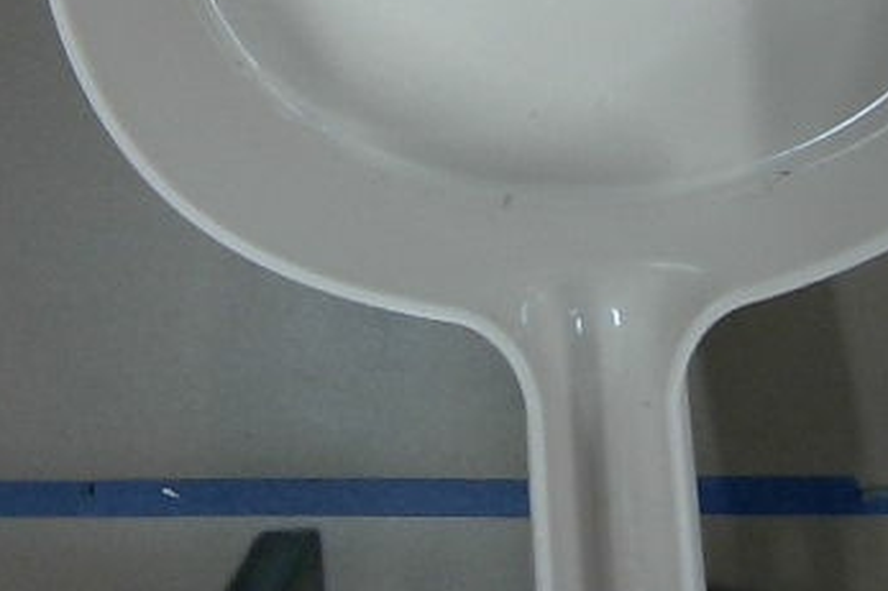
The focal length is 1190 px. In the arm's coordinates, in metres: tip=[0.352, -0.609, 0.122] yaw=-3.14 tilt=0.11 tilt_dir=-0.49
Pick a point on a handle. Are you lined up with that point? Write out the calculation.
Handle: pixel (602, 359)
Where the gripper would land: (692, 428)
Gap right in the picture ~ -0.016 m
Gap up in the picture ~ 0.013 m
Picture right, in the arm's axes = (cos(yaw), sin(yaw)) = (cos(-3.14), sin(-3.14)) = (-1.000, -0.002)
Picture up, in the arm's axes = (-sin(yaw), cos(yaw)) = (0.002, -1.000)
Move = gap right * picture right + gap up * picture up = -0.016 * (-1.000, -0.002) + 0.013 * (0.002, -1.000) = (0.016, -0.013) m
New position = tip + move = (0.352, -0.609) + (0.016, -0.013) = (0.368, -0.622) m
Length of the move = sqrt(0.016**2 + (-0.013)**2) = 0.021 m
Lined up (within 0.02 m)? 0.021 >= 0.02, so no
